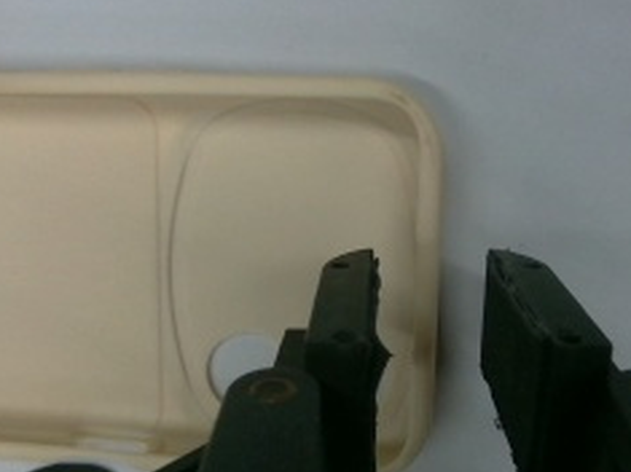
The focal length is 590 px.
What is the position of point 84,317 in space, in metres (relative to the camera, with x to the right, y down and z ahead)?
(-0.050, 0.018, 0.134)

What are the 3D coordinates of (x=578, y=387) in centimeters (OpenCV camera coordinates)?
(3.2, 1.9, 6.7)

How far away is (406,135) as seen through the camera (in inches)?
4.64

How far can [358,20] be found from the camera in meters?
0.117

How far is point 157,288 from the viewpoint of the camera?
0.429 feet

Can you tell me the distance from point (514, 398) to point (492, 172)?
0.053 metres

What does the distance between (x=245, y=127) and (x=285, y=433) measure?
76mm

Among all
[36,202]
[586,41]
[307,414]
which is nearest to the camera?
[307,414]

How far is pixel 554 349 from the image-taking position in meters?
0.067

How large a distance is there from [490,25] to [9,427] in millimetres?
138

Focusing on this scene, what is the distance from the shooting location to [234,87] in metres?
0.123

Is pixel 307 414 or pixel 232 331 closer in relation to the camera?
pixel 307 414

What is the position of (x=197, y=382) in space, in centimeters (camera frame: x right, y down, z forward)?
(-2.6, 3.3, 13.2)

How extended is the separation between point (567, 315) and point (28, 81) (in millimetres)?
117

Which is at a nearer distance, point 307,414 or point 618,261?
point 307,414

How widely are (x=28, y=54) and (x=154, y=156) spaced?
0.109ft

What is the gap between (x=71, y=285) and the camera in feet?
0.439

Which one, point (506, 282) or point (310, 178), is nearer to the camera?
point (506, 282)

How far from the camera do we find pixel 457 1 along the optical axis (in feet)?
0.373

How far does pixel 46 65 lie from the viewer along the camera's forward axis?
0.129m

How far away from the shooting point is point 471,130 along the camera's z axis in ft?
0.380

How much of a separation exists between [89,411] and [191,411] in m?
0.024

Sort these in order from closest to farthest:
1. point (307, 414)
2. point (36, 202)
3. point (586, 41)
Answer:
point (307, 414), point (586, 41), point (36, 202)
